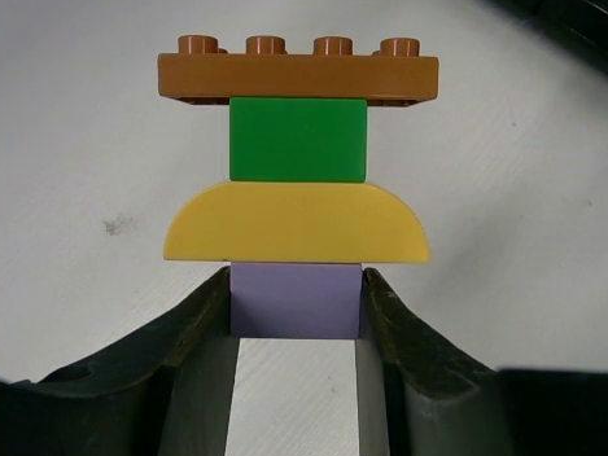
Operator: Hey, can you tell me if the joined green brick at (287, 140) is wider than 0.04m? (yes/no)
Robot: no
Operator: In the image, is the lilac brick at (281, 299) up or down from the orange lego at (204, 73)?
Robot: down
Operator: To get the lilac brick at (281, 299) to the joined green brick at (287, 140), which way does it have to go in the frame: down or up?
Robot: up
